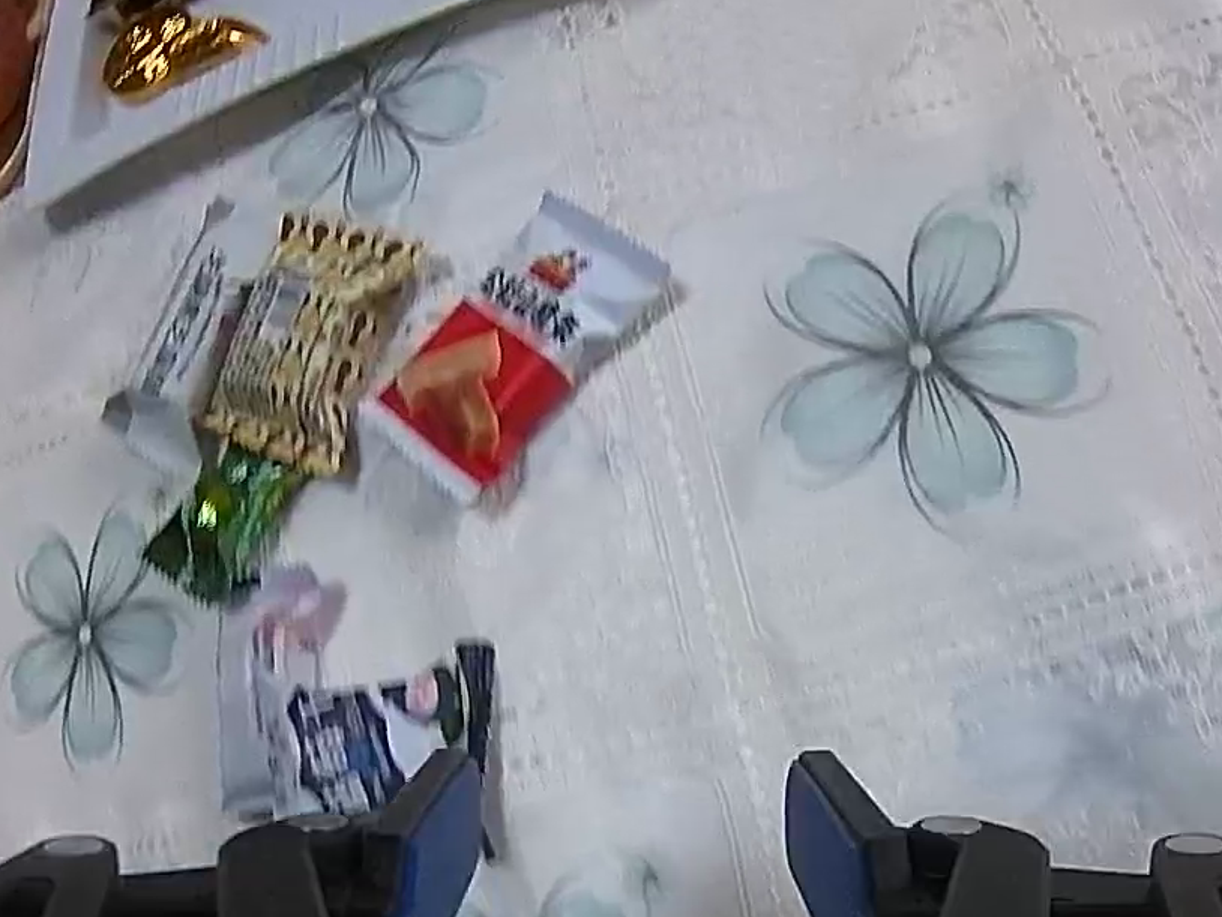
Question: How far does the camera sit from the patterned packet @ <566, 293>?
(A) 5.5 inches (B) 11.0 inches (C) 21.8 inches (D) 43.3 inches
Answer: B

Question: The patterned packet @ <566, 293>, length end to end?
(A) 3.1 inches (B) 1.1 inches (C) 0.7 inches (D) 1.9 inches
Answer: A

